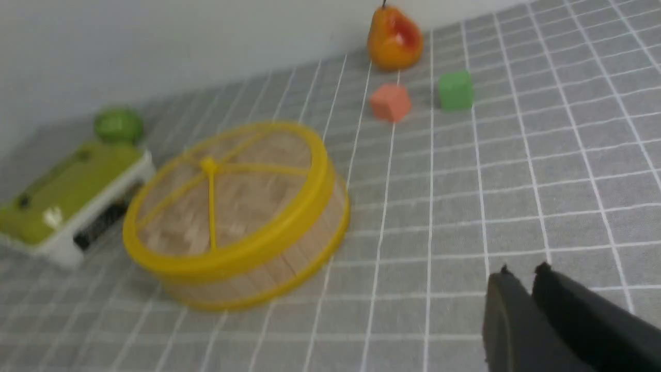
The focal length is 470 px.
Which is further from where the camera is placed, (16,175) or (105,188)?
(16,175)

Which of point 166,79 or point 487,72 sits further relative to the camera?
point 166,79

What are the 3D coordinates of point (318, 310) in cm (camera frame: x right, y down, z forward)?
(-2.0, 10.7, 43.2)

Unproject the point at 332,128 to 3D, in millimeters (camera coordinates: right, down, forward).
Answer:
(-11, -93, 659)

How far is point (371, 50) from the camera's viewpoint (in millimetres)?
709

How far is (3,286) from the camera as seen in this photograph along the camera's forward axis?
653mm

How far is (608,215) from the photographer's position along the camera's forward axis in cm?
40.2

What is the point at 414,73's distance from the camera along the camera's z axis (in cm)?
69.0

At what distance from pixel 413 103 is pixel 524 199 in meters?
0.24

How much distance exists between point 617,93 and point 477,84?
16.3cm

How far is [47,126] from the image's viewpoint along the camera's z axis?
1.11m

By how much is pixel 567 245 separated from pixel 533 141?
14.3 centimetres

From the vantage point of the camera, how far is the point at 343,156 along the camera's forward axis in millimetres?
600

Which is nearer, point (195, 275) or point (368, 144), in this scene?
point (195, 275)

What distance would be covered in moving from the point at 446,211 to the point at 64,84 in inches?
36.52

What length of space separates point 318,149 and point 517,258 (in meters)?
0.22

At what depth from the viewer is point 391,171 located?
0.54 metres

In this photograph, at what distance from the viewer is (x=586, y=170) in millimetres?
445

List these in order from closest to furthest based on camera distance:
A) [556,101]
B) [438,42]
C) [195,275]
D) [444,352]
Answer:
[444,352] → [195,275] → [556,101] → [438,42]

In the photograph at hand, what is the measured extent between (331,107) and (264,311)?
35.7 centimetres

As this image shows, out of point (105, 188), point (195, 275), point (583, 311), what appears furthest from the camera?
point (105, 188)

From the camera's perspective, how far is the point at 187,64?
0.92 metres

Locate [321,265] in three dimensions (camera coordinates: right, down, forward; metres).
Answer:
(-0.018, 0.071, 0.467)
